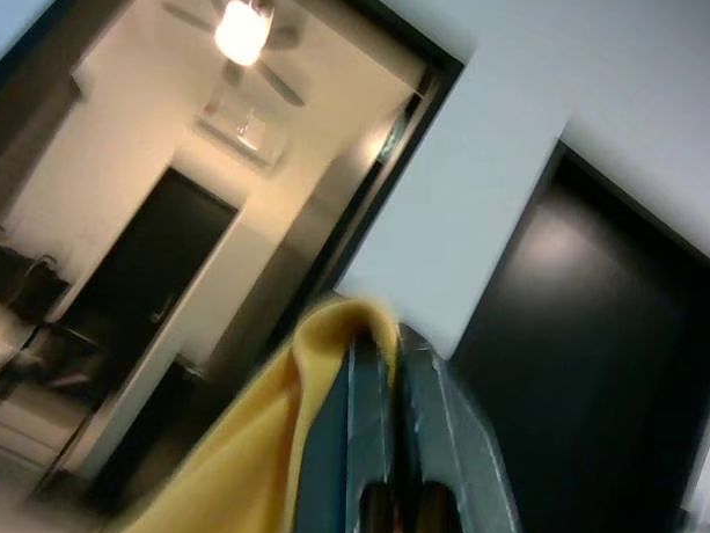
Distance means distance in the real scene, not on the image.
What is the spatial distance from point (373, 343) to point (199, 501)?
0.141ft

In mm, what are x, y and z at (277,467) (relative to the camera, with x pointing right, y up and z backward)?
(-16, -42, -99)

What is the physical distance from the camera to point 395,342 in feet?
0.287

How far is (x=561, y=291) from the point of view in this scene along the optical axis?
1.227 metres

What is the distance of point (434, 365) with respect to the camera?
8.3cm

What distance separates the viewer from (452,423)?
0.072 metres

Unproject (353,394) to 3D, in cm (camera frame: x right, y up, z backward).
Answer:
(0.0, -2.1, -7.8)

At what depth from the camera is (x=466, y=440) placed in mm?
70

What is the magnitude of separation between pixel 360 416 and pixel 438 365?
0.059ft

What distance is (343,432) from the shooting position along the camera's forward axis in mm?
76

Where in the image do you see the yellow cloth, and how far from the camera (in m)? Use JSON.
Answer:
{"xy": [276, 443], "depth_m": 0.092}

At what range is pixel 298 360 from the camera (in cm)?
9.3

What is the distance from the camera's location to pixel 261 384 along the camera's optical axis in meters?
0.097
